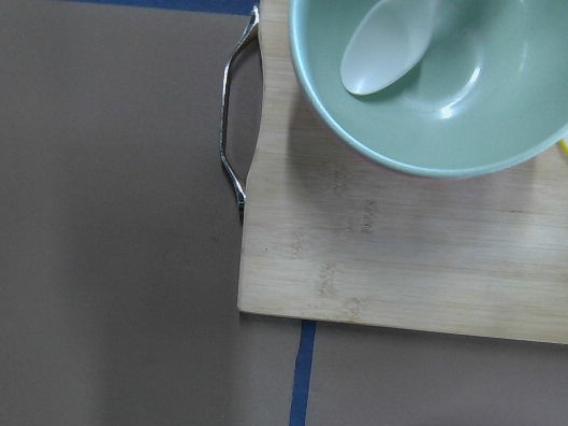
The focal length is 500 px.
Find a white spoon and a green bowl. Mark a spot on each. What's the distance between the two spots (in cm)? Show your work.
White spoon: at (391, 38), depth ~ 24.6 cm
Green bowl: at (510, 72), depth ~ 24.7 cm
Gap across the image ~ 6.2 cm
Depth gap = 24.7 - 24.6 = 0.1 cm
Distance = sqrt(gap across the image**2 + depth gap**2) = sqrt(6.2**2 + 0.1**2) = 6.2 cm
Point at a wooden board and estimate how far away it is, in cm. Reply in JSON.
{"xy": [353, 241], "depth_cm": 29.1}
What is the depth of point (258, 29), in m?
0.28
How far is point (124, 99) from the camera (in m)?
0.30
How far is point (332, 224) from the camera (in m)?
0.29
